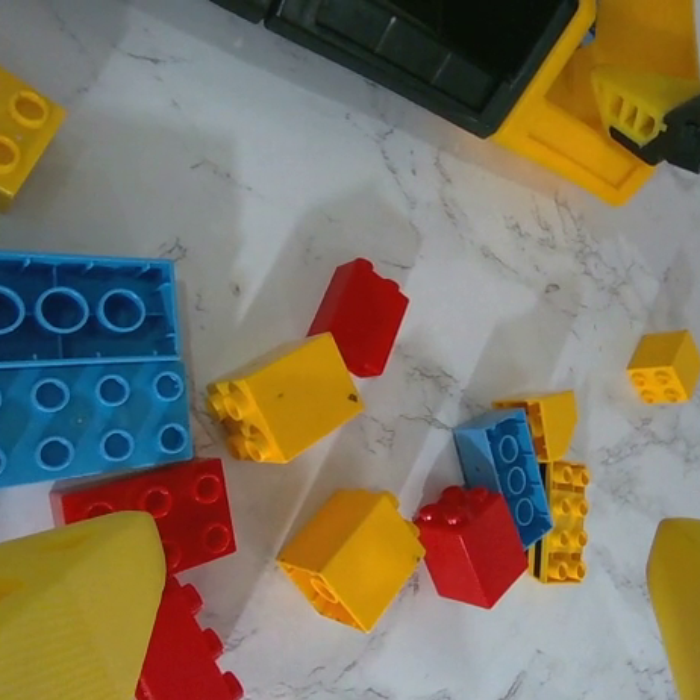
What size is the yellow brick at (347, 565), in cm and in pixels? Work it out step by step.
Real span ≈ 5.0 cm
Opposite edges: (311, 604), (399, 512)
Apparent span = √((399 - 311)² + (604 - 512)²) = 127 px
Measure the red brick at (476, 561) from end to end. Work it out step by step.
Real span ≈ 5.4 cm
Opposite edges: (448, 487), (493, 604)
Apparent span = √((493 - 448)² + (604 - 487)²) = 125 px
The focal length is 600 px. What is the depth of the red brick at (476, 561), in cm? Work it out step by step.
Distance from the camera = focal length × real span / apparent span = 600 × 5.4 / 125 = 25.9 cm
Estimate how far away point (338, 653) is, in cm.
23.7
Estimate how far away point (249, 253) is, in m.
0.229
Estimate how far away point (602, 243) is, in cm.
39.7
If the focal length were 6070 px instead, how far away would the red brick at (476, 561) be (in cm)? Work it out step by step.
Distance from the camera = focal length × real span / apparent span = 6070 × 5.4 / 125 = 262.2 cm
